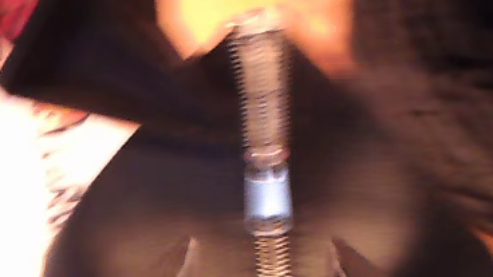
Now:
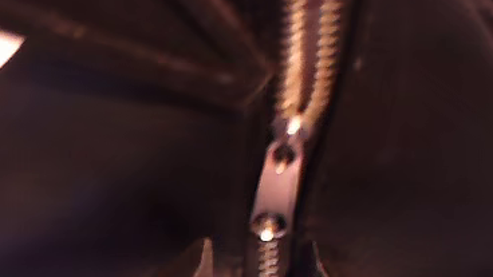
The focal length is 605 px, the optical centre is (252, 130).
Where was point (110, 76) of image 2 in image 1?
[166, 118]
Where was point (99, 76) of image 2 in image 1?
[161, 119]
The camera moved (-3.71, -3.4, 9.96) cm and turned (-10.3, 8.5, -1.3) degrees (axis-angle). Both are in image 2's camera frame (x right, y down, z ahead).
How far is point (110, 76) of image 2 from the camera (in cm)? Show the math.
In image 1: (166, 118)
Lens distortion: small
Without the rotation = (166, 118) rotated by (10.3, -8.5, 1.3) degrees = (70, 2)
Parallax in y = 2 - 76 = -74 px
Pixels from centre = 2 - 130 = -128 px
Depth = (focal length * move down - pixels from centre * move ahead) / parallax = (605 * (-3.4) - (-128) * 9.96) / (-74) = (-2057 - (-1274.88)) / (-74) = -782.12 / (-74) = 10.6 cm
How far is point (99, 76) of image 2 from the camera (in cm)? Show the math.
In image 1: (161, 119)
Lens distortion: small
Without the rotation = (161, 119) rotated by (10.3, -8.5, 1.3) degrees = (65, 3)
Parallax in y = 3 - 76 = -73 px
Pixels from centre = 3 - 130 = -127 px
Depth = (focal length * move down - pixels from centre * move ahead) / parallax = (605 * (-3.4) - (-127) * 9.96) / (-73) = (-2057 - (-1264.92)) / (-73) = -792.08 / (-73) = 10.9 cm
